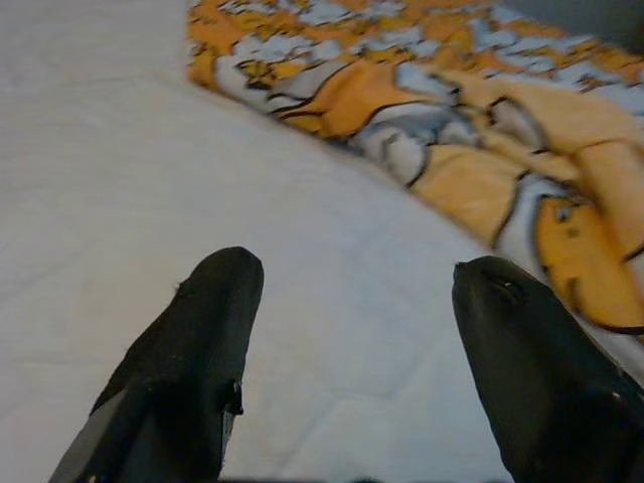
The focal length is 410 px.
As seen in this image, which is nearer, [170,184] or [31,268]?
[31,268]

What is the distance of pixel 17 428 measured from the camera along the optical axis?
250mm

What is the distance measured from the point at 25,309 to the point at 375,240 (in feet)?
0.926

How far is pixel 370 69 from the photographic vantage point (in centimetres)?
48.3

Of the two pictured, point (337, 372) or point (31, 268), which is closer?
point (337, 372)

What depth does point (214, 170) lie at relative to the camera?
1.476ft

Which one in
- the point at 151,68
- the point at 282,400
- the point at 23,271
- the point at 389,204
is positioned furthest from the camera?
the point at 151,68

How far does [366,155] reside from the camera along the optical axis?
18.61 inches

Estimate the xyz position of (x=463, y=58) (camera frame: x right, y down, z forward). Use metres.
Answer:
(0.247, -0.330, 0.739)

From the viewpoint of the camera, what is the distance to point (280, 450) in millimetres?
257

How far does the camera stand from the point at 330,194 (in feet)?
1.406

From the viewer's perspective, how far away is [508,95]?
0.486 metres

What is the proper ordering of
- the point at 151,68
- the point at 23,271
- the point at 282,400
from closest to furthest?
the point at 282,400, the point at 23,271, the point at 151,68

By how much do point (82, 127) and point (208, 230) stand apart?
0.852 feet

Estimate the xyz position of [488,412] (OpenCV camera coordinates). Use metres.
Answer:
(0.034, 0.035, 0.085)

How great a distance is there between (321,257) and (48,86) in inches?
19.85

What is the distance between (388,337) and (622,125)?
33.9 cm

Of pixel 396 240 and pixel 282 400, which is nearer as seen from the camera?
pixel 282 400

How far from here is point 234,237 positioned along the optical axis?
37.5 centimetres

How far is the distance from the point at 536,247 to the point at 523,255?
1.2cm

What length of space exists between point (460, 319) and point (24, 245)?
381 mm

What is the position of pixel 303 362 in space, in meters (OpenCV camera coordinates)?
(-0.015, 0.084, 0.292)

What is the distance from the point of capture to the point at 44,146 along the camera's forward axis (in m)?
0.465
